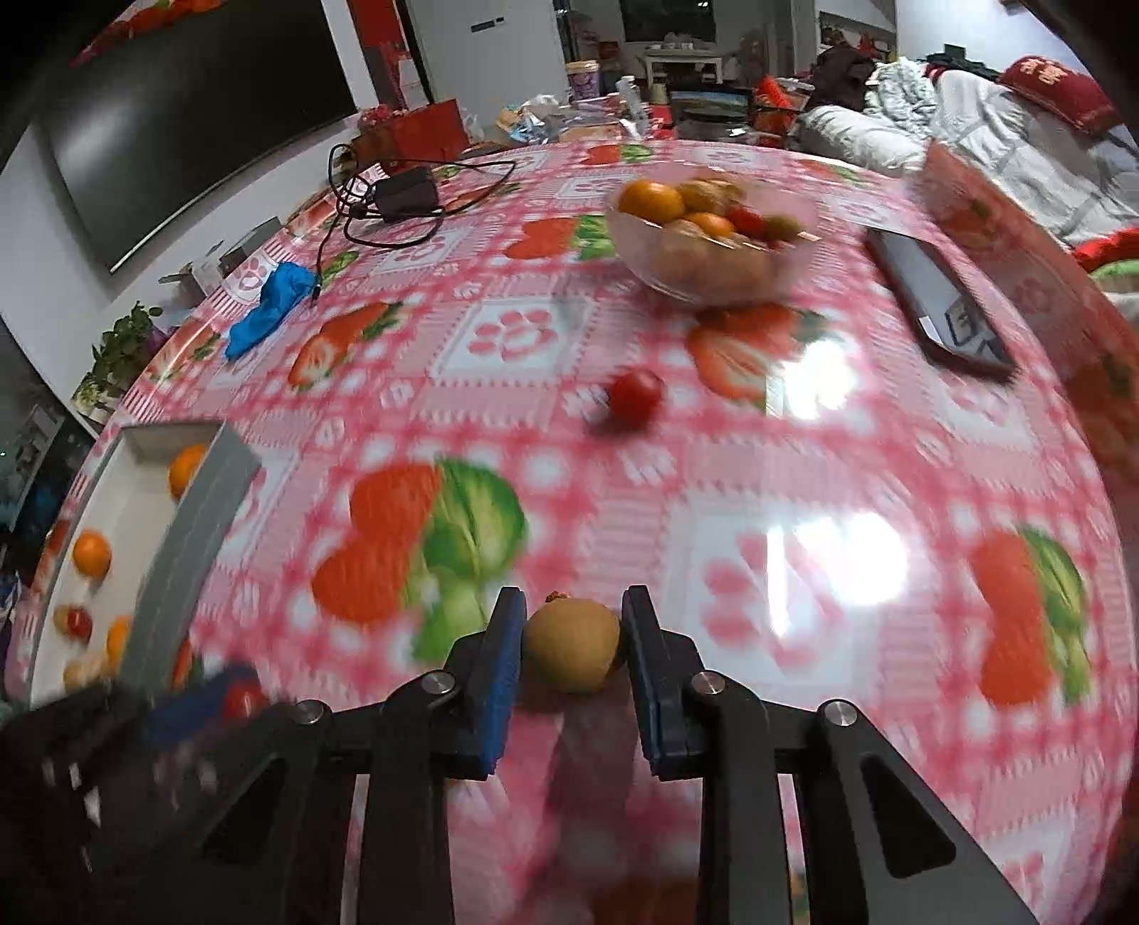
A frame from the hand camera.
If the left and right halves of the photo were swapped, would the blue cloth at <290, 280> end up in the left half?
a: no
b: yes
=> a
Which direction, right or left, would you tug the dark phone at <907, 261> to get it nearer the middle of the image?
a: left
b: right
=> a
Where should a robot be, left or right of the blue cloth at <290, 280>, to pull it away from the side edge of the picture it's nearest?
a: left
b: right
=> b
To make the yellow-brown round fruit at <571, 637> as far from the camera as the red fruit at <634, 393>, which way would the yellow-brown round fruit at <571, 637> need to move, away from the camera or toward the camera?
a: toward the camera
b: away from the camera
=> b
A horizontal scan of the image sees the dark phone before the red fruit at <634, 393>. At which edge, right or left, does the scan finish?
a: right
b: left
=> b
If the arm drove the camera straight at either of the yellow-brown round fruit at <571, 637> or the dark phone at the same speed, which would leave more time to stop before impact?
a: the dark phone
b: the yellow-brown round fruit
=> a
